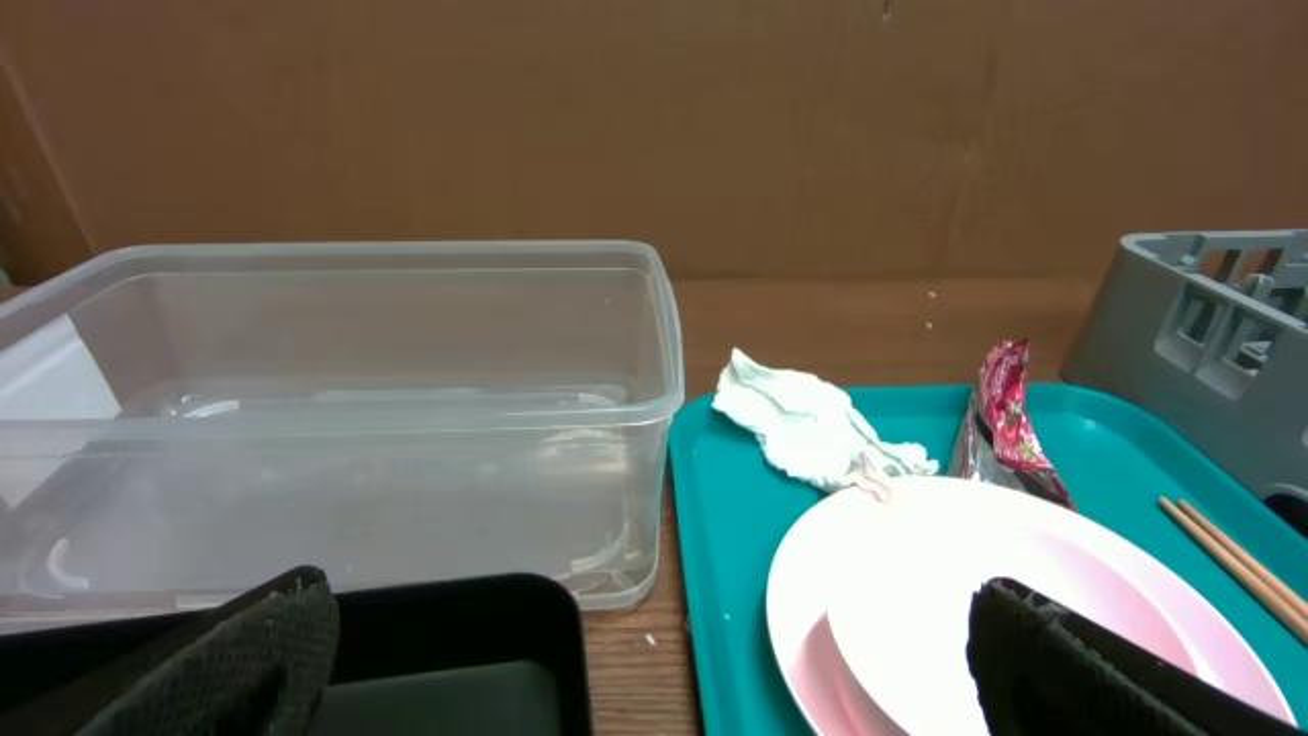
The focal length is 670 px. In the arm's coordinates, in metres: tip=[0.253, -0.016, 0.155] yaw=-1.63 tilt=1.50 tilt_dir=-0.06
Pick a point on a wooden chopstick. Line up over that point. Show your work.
Wooden chopstick: at (1229, 561)
Spot straight below the gripper: below the picture
Error right in the picture ~ 0.282 m
Error up in the picture ~ 0.163 m
Picture right, in the arm's axes = (cos(yaw), sin(yaw)) = (cos(-1.63), sin(-1.63)) = (-0.059, -0.998)
Picture up, in the arm's axes = (-sin(yaw), cos(yaw)) = (0.998, -0.059)
Move = error right * picture right + error up * picture up = 0.282 * (-0.059, -0.998) + 0.163 * (0.998, -0.059) = (0.146, -0.291) m
Target = tip + move = (0.253, -0.016) + (0.146, -0.291) = (0.399, -0.307) m
Distance to move = sqrt(0.146**2 + (-0.291)**2) = 0.326 m
Already lined up (within 0.02 m)? 0.326 >= 0.02, so no
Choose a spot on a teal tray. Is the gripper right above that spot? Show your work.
Teal tray: at (1129, 463)
Spot straight below the gripper: below the picture
Error right in the picture ~ 0.286 m
Error up in the picture ~ 0.244 m
Picture right, in the arm's axes = (cos(yaw), sin(yaw)) = (cos(-1.63), sin(-1.63)) = (-0.059, -0.998)
Picture up, in the arm's axes = (-sin(yaw), cos(yaw)) = (0.998, -0.059)
Move = error right * picture right + error up * picture up = 0.286 * (-0.059, -0.998) + 0.244 * (0.998, -0.059) = (0.227, -0.300) m
Target = tip + move = (0.253, -0.016) + (0.227, -0.300) = (0.480, -0.316) m
Distance to move = sqrt(0.227**2 + (-0.300)**2) = 0.376 m
Lined up (within 0.02 m)? 0.376 >= 0.02, so no
